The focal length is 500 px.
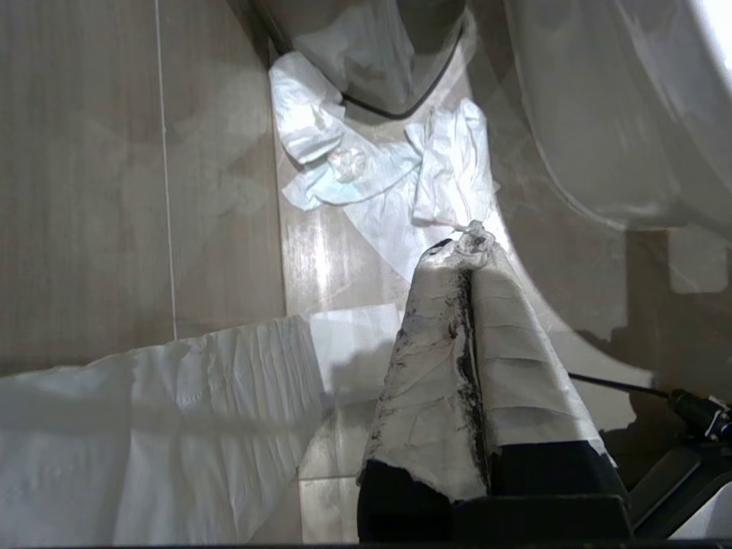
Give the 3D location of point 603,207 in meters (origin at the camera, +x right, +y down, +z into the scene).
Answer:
(0.300, -0.085, 0.596)

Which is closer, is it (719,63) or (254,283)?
(719,63)

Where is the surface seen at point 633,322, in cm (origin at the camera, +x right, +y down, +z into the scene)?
(35.3, 6.3, 61.7)

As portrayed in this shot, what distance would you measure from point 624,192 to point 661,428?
32.4cm

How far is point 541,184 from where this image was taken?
643mm

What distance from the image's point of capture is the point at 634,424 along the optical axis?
61.3cm

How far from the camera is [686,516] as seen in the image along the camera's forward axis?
36.5cm

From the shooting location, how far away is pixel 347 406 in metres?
0.67

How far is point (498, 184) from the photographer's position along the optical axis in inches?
25.60

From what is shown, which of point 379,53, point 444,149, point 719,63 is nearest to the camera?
point 719,63

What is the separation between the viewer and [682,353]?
1.993 feet

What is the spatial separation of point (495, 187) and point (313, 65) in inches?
10.80

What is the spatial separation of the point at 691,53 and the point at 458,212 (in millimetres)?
394

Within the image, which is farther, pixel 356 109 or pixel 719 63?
pixel 356 109

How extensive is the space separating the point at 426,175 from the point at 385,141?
8.6 centimetres

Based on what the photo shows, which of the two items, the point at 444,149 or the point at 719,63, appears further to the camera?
the point at 444,149

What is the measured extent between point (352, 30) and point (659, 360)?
0.54 m

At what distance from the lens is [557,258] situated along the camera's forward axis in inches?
25.02

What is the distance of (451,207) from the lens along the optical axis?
61.8 cm

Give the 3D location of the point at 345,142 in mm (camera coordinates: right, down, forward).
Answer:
(-24, -170, 645)

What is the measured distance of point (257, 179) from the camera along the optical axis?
0.61 m

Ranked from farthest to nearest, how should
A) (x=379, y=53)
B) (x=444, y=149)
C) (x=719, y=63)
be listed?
(x=444, y=149) > (x=379, y=53) > (x=719, y=63)

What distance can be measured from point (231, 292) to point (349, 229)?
0.702 ft
